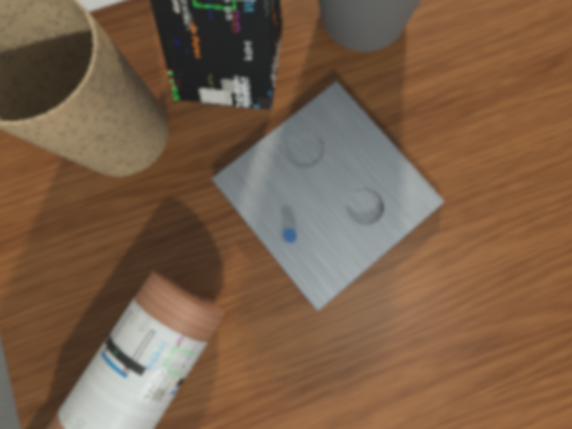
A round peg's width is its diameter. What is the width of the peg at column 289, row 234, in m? 0.007
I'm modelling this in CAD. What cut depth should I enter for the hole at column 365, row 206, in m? 0.007
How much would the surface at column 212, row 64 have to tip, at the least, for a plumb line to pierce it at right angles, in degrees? 64
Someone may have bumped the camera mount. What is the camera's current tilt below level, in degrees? 81
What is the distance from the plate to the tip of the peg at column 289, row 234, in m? 0.012
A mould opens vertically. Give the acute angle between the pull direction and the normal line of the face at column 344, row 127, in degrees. 0
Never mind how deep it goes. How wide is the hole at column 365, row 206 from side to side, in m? 0.021
